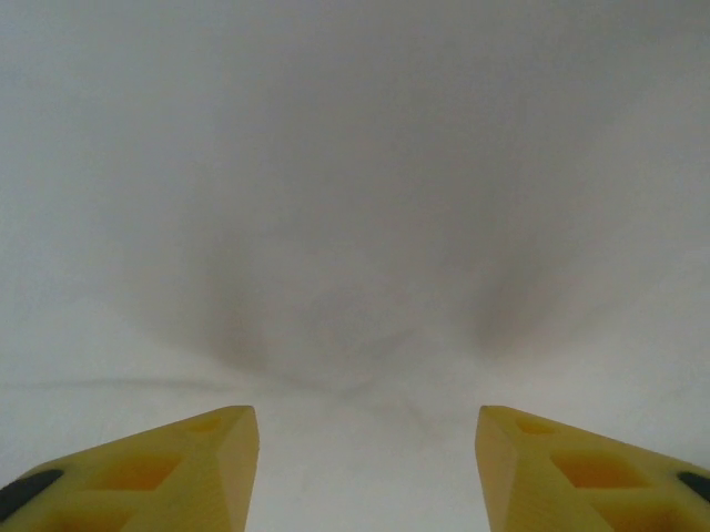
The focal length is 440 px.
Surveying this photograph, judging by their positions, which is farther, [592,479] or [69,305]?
[69,305]

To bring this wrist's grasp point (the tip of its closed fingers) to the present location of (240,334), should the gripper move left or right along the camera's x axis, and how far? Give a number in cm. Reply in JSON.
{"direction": "left", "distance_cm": 2.7}

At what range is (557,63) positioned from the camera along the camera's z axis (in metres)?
0.069

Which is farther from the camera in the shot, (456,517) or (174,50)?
(456,517)

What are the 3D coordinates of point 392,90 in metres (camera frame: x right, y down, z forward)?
(0.005, -0.029, 0.072)

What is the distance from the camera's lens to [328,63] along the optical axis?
2.81 inches

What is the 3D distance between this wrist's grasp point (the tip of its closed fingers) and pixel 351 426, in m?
0.012

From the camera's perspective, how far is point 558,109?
0.234 feet

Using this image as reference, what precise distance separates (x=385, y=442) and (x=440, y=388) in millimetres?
21

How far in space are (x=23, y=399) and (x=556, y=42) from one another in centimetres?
13.8

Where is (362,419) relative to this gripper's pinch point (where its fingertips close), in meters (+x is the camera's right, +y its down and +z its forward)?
(-0.001, 0.001, 0.010)

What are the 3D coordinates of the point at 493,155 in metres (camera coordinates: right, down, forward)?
(0.023, -0.019, 0.075)

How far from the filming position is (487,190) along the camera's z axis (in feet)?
0.256

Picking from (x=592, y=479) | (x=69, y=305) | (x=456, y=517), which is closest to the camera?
(x=592, y=479)

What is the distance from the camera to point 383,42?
0.069 meters

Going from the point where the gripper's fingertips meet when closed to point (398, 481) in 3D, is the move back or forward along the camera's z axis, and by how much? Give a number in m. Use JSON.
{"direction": "forward", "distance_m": 0.018}

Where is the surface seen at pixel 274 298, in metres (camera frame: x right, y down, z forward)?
(-0.018, 0.007, 0.090)

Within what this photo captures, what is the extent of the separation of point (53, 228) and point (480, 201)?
3.32 inches

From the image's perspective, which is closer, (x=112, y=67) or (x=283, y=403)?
(x=112, y=67)

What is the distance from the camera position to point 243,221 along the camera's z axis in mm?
84

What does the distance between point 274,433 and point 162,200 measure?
6.1cm

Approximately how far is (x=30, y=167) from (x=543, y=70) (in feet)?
0.309

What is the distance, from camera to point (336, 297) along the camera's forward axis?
0.089 metres

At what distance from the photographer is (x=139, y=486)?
0.070m

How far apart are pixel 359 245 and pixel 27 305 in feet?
0.247

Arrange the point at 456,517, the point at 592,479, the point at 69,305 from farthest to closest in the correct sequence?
the point at 456,517
the point at 69,305
the point at 592,479

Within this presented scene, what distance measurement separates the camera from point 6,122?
0.259ft
